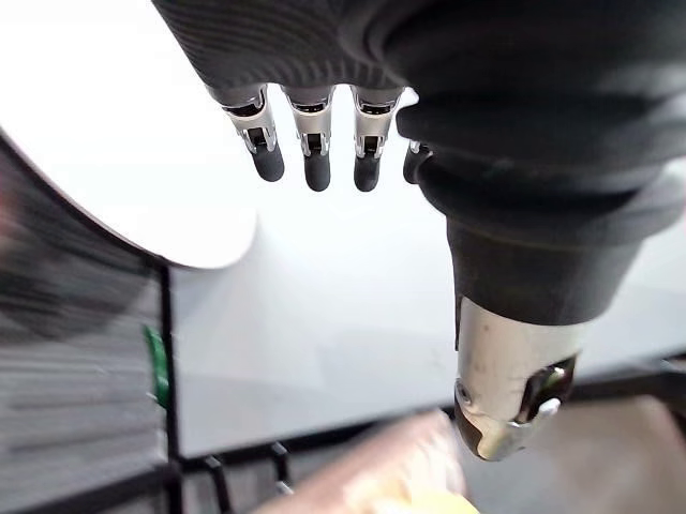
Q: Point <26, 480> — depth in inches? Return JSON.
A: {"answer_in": 7.0}
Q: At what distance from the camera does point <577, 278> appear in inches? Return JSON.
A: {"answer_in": 2.6}
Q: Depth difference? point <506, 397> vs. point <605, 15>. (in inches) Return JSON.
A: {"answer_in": 2.2}
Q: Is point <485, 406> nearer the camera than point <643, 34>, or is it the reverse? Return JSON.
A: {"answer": "point <643, 34>"}
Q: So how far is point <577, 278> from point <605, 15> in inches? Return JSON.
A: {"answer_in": 1.8}
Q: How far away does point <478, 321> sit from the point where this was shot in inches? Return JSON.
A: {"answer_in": 3.3}
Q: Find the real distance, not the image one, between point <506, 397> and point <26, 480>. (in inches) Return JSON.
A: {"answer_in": 10.1}
